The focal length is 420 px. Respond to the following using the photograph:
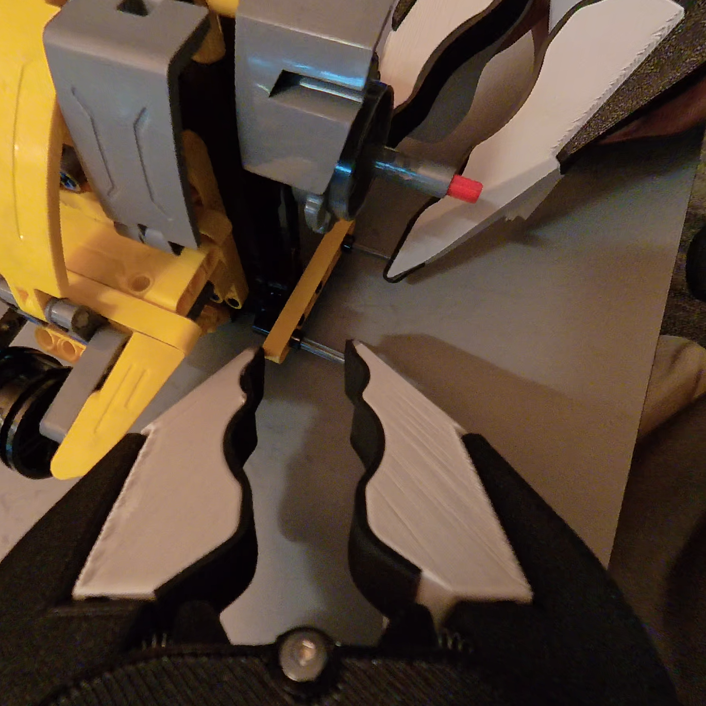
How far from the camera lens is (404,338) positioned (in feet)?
0.59

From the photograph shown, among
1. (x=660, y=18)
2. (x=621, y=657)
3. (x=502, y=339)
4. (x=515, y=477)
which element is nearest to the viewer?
(x=621, y=657)

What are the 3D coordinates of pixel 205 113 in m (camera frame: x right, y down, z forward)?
(-0.031, -0.049, 0.089)

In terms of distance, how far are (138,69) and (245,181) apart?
1.74 inches

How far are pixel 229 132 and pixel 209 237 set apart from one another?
0.088ft

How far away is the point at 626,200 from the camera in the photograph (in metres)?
0.21

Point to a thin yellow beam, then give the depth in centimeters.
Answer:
(314,283), 16.0 centimeters

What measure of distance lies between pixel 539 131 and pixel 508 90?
132 millimetres

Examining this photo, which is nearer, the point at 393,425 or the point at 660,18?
the point at 393,425

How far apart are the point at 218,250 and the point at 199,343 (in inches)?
2.92

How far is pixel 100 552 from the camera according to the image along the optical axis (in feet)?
0.20

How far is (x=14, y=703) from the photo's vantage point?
4.2cm

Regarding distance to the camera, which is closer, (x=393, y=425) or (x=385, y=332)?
(x=393, y=425)

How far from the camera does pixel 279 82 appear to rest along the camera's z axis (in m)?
0.08

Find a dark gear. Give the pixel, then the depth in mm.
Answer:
[351, 166], 97 mm

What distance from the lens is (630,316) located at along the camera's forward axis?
18.7 cm

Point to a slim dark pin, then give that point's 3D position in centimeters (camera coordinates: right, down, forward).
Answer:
(322,350), at (-1.4, 0.0, 17.3)

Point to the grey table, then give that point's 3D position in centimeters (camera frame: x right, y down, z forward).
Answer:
[485, 406], at (5.1, 2.2, 16.8)

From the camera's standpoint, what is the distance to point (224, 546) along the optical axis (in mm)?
64

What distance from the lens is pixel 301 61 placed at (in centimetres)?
7.3

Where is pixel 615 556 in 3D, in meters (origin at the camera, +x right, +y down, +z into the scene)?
(0.123, 0.098, 0.202)
